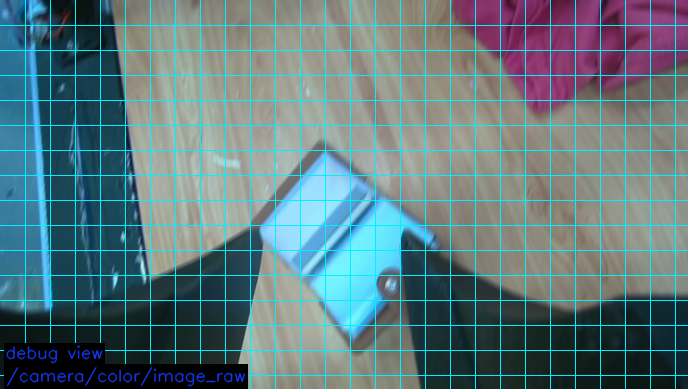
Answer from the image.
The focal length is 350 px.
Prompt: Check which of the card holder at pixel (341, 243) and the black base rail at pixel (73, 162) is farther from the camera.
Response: black base rail

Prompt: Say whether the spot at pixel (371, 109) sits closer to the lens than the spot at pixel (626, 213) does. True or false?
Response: False.

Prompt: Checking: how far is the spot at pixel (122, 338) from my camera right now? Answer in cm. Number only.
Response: 5.8

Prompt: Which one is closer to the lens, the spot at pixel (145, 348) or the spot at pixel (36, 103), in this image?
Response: spot at pixel (145, 348)

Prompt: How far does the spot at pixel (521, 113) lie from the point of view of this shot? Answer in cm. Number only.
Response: 28.4

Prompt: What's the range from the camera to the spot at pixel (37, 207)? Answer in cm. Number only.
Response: 40.1

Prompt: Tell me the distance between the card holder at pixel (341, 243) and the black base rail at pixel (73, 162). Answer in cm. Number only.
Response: 33.4

